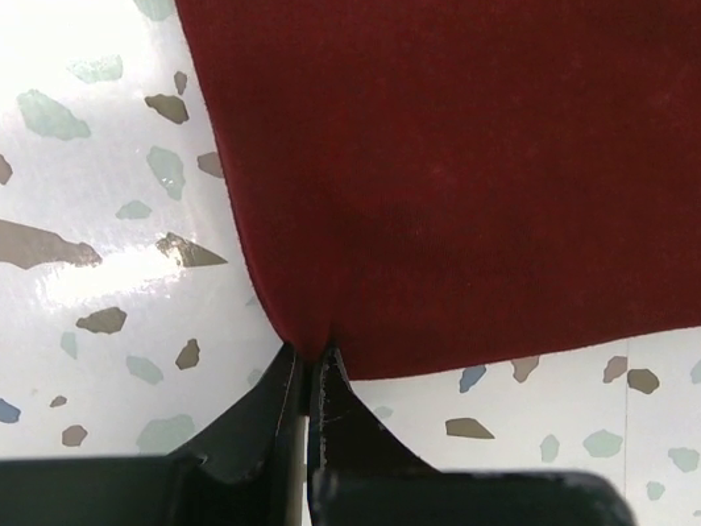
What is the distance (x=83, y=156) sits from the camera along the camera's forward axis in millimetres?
125

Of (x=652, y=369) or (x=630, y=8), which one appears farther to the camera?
(x=652, y=369)

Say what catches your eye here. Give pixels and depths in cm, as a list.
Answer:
- cloth [305, 334]: 14.4 cm

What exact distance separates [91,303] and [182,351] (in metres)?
0.028

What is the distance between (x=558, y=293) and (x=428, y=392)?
0.049 meters

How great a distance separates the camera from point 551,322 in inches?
6.05

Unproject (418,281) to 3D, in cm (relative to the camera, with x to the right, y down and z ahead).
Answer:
(1.9, 0.5, 14.3)

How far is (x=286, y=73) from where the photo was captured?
0.399ft

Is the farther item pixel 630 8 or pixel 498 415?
pixel 498 415

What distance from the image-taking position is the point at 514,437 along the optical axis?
173 mm

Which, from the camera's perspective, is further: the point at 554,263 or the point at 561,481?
the point at 554,263

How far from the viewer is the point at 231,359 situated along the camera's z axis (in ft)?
0.488

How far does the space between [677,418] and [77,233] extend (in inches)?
8.00

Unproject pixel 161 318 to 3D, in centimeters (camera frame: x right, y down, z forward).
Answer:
(-5.3, 1.5, 14.1)

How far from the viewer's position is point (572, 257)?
0.480 feet

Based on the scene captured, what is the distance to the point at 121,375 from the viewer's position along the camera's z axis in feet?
0.476

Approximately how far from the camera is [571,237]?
144 millimetres

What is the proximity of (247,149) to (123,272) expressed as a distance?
47 mm
